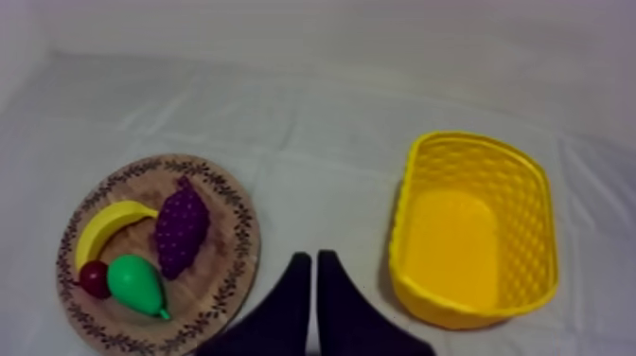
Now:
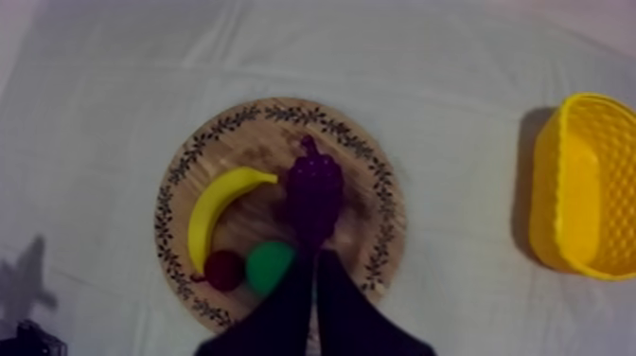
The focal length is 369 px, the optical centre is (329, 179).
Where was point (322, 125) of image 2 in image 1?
[204, 176]
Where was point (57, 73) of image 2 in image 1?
[33, 122]
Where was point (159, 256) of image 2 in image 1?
[57, 263]
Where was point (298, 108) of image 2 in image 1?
[190, 162]
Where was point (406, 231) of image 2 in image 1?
[257, 269]
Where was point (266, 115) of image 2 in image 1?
[165, 167]
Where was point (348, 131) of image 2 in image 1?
[224, 182]
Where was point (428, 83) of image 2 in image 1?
[307, 149]
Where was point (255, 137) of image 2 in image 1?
[152, 183]
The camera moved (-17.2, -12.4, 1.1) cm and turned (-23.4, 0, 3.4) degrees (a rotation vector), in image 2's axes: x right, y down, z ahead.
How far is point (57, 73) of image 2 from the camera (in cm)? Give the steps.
Same point in image 1: (33, 122)
Lens distortion: too large to triangulate
Depth ≈ 48.7 cm
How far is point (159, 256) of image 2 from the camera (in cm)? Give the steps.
Same point in image 1: (57, 263)
Lens distortion: too large to triangulate
Depth ≈ 41.4 cm
